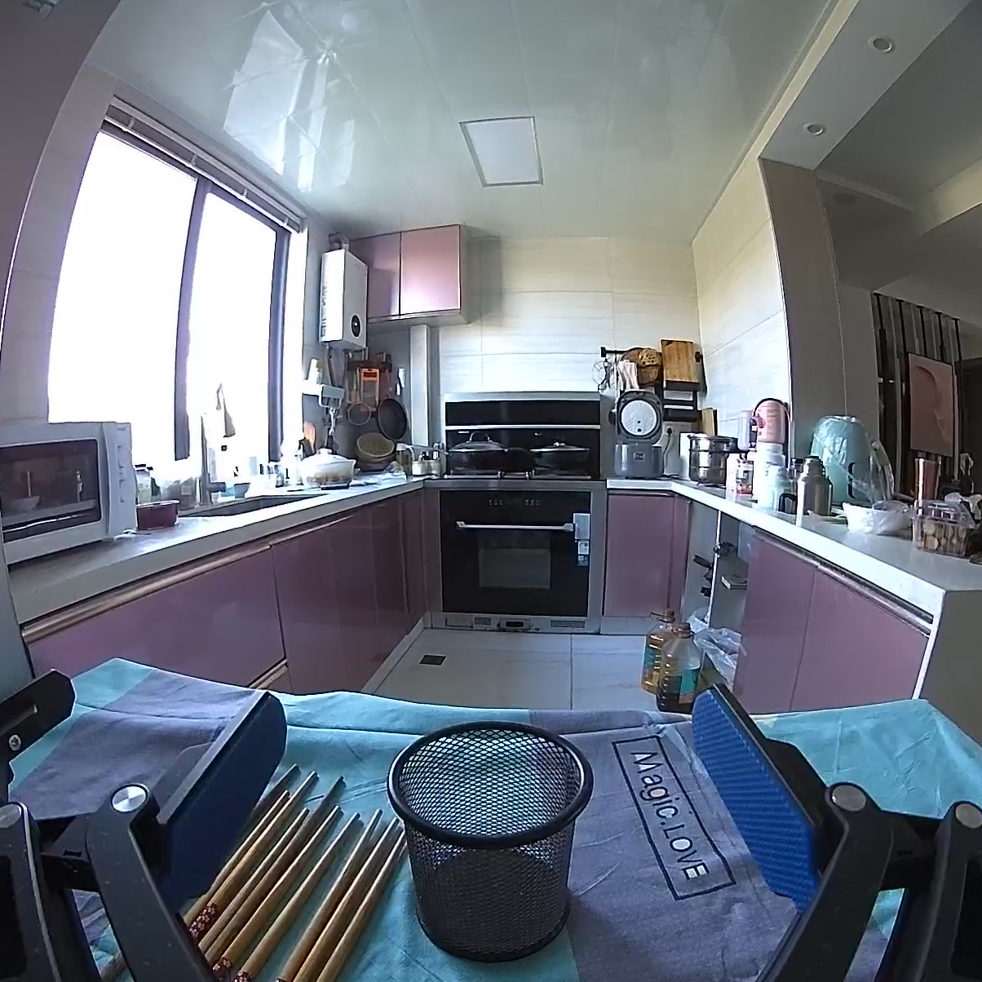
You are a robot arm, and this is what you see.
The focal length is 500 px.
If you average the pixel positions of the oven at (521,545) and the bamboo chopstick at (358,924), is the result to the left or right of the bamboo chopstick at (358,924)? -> Right.
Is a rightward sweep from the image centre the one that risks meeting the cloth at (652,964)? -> Yes.
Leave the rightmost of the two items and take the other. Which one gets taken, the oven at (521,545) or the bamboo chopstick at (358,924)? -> The bamboo chopstick.
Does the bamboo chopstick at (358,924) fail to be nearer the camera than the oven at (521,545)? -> No.
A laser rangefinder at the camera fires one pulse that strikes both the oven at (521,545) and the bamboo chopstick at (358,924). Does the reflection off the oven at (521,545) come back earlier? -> No.
